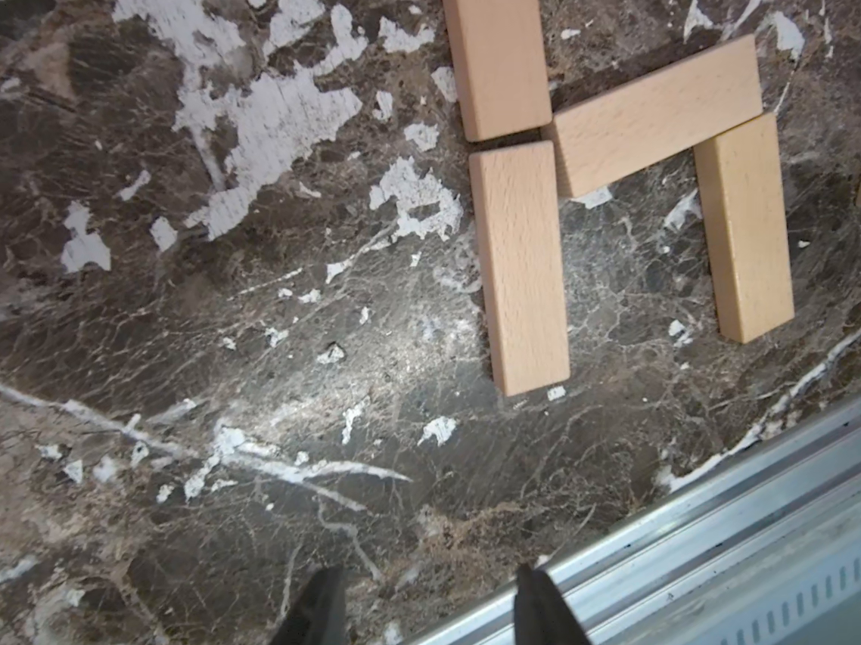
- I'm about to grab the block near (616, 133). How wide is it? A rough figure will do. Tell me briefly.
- The width across the block near (616, 133) works out to 3cm.
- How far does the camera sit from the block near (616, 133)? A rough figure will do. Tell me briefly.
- The estimated depth of the block near (616, 133) from the camera is 19cm.
